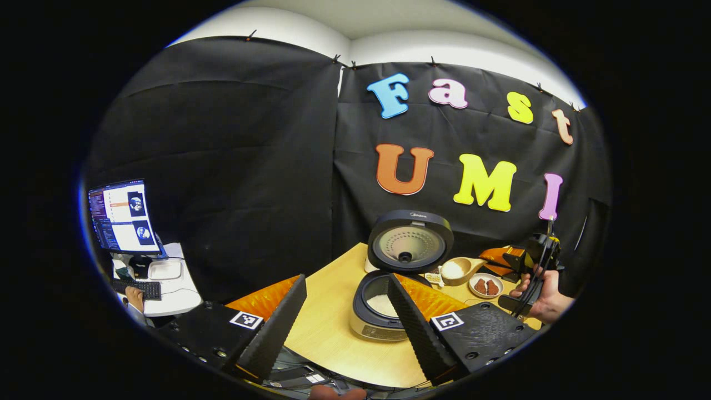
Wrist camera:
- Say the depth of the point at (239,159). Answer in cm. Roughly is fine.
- about 63 cm
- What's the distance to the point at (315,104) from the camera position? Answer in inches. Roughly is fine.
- about 33 in
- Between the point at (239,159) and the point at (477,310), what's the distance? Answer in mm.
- about 853 mm
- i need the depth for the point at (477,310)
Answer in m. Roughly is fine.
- about 0.06 m
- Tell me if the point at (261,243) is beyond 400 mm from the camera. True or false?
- true
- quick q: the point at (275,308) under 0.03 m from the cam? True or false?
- false
